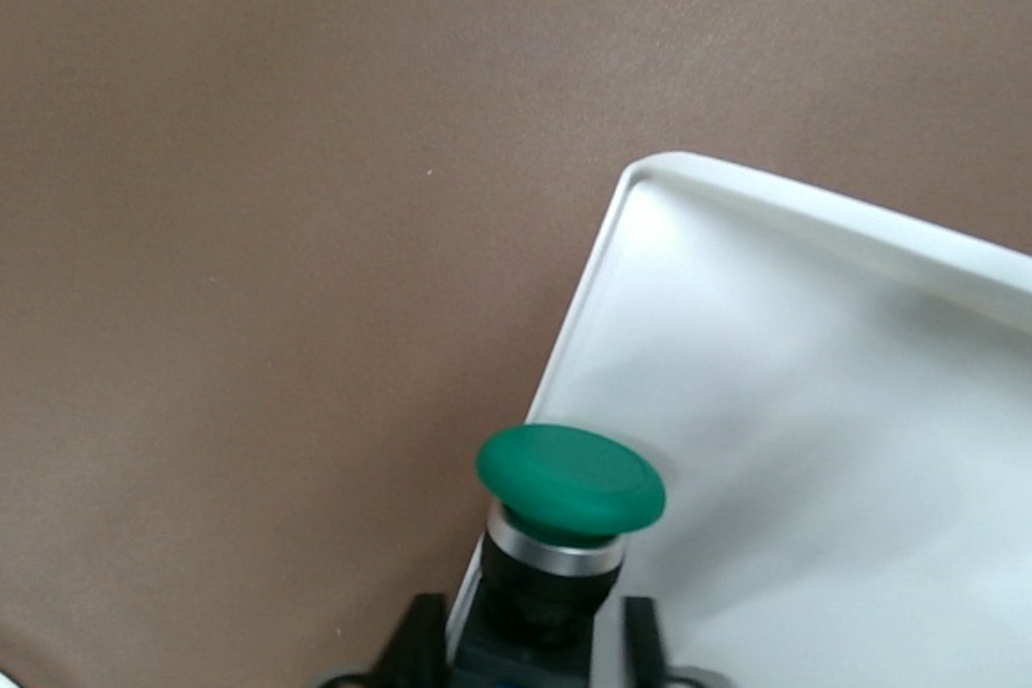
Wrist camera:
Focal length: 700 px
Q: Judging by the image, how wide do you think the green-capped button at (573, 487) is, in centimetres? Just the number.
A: 3.9
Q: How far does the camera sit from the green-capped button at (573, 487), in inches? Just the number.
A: 5.5
